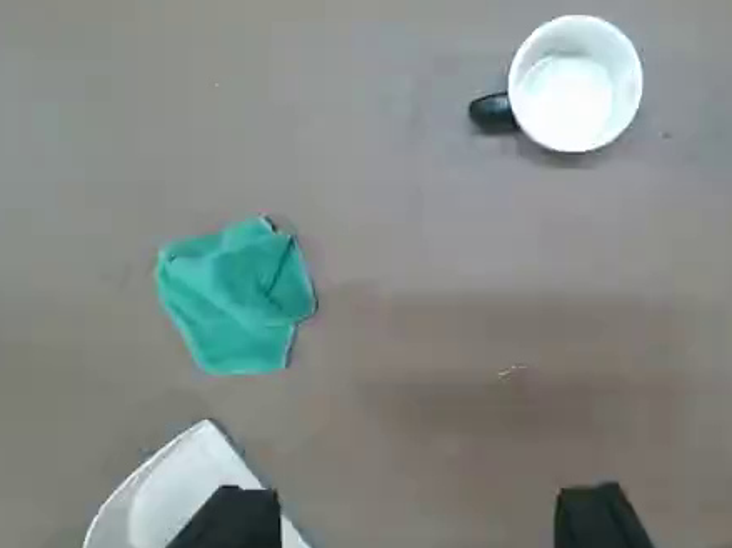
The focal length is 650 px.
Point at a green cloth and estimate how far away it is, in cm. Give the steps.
Position in the image: (237, 297)
Opposite edges: (217, 231), (261, 373)
Size in the image = √((261 − 217)² + (373 − 231)²) = 149 px
Physical size ≈ 13.2 cm
Depth = focal length × physical size ÷ size in the image = 650 × 13.2 ÷ 149 = 57.6 cm
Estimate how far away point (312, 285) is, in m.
0.577
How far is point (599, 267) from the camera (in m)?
0.564
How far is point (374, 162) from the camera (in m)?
0.556
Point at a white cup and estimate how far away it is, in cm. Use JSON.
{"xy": [576, 82], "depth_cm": 52.6}
